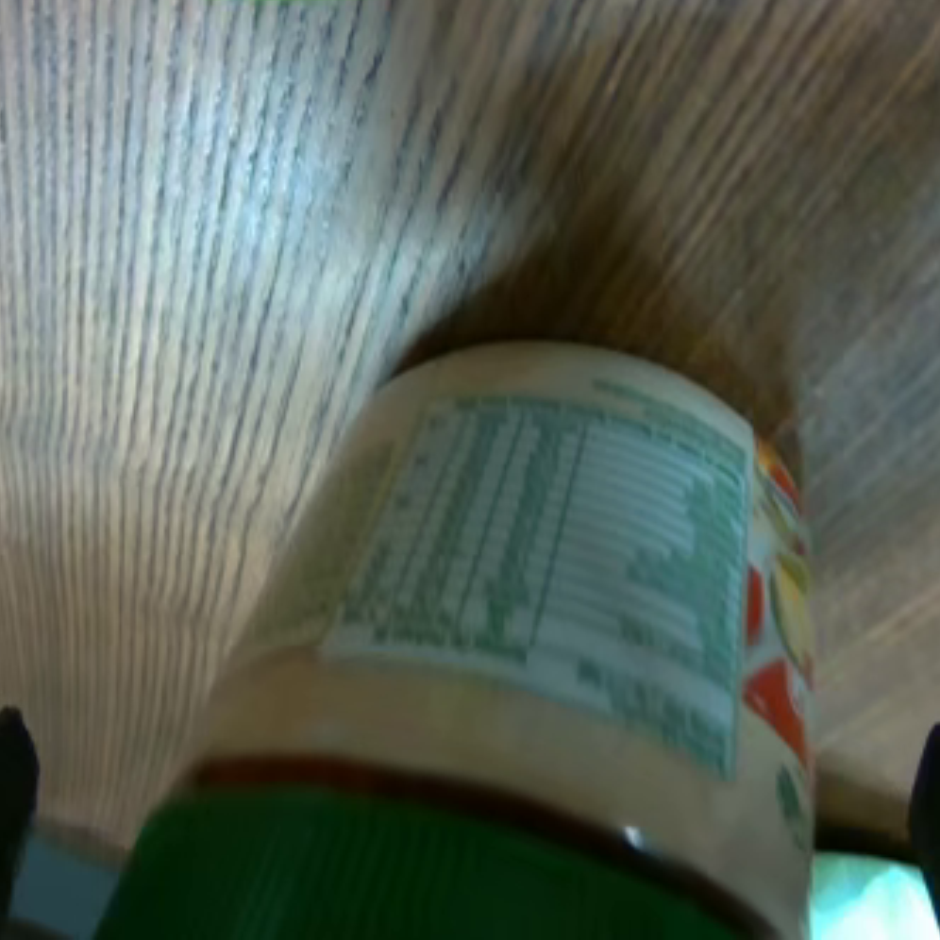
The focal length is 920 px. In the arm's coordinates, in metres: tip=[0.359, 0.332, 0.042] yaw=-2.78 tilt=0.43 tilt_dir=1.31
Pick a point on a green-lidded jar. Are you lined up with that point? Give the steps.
Green-lidded jar: at (496, 760)
Where the gripper would land: (568, 433)
Error right in the picture ≈ 0.005 m, after correcting for the viewing angle (in raw pixels, the point is left of the landing spot)
Error up in the picture ≈ 0.023 m, after correcting for the viewing angle (in raw pixels, the point is below the landing spot)
Picture right, in the arm's axes = (cos(yaw), sin(yaw)) = (cos(-2.78), sin(-2.78)) = (-0.935, -0.354)
Picture up, in the arm's axes = (-sin(yaw), cos(yaw)) = (0.354, -0.935)
Move = error right × picture right + error up × picture up = 0.005 × (-0.935, -0.354) + 0.023 × (0.354, -0.935) = (0.003, -0.023) m
Target = tip + move = (0.359, 0.332) + (0.003, -0.023) = (0.362, 0.309) m
Distance to move = √(0.003² + (-0.023)²) = 0.023 m
Lined up (within 0.02 m)? 0.023 ≥ 0.02, so no
